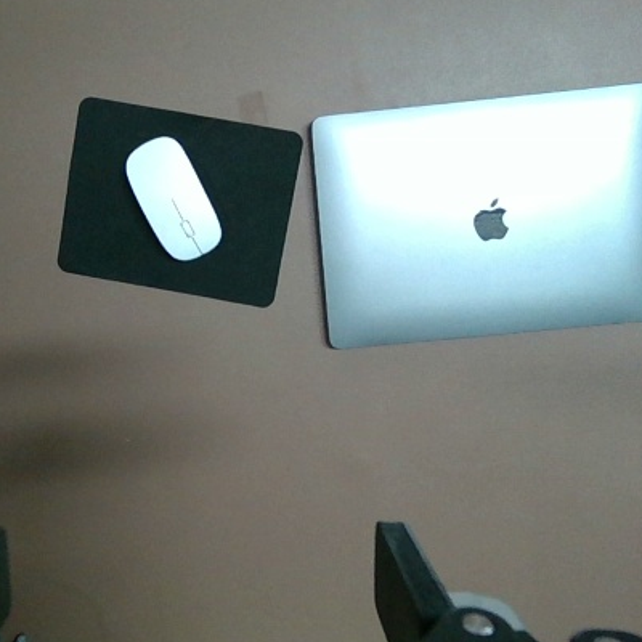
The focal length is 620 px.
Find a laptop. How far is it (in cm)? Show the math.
Position in the image: (495, 215)
Opposite edges: (482, 101), (504, 333)
Size in the image = √((504 − 482)² + (333 − 101)²) = 233 px
Physical size ≈ 20.8 cm
Distance from the camera = focal length × physical size / size in the image = 620 × 20.8 / 233 = 55.3 cm
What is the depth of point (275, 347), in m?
0.58
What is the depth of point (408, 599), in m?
0.12
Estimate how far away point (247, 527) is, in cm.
60.9
